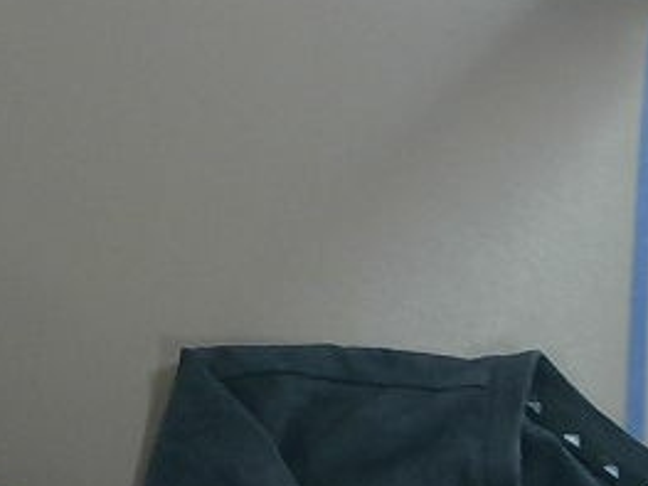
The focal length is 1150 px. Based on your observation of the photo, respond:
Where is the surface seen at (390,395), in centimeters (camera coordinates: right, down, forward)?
(2.5, 5.8, 43.7)

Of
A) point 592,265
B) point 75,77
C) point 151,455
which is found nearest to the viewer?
point 151,455

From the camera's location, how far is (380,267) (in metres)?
0.47

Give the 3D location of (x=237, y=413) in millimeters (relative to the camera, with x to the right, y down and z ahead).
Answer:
(-31, 61, 412)

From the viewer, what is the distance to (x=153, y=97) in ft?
1.53

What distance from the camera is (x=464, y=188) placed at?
0.50 metres

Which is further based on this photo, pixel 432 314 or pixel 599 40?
pixel 599 40

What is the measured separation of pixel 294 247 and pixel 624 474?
160 mm

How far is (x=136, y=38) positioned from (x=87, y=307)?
12.3 centimetres

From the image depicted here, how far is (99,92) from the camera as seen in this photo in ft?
1.51

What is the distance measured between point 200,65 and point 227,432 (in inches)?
6.32

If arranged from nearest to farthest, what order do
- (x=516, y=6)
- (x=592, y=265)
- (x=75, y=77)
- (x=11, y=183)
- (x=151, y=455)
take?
1. (x=151, y=455)
2. (x=11, y=183)
3. (x=75, y=77)
4. (x=592, y=265)
5. (x=516, y=6)

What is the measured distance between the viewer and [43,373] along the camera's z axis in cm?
40.1

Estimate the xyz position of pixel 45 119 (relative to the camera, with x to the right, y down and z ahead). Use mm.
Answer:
(-107, -48, 447)

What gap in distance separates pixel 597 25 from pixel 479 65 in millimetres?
80

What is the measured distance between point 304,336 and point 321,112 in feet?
0.35

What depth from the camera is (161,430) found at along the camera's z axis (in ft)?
1.32

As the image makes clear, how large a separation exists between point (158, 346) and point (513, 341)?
0.482 ft

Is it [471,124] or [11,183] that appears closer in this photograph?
[11,183]

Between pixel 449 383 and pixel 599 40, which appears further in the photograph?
pixel 599 40

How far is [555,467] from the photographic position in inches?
17.54

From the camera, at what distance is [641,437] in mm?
468

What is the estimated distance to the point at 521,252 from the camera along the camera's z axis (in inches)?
19.35
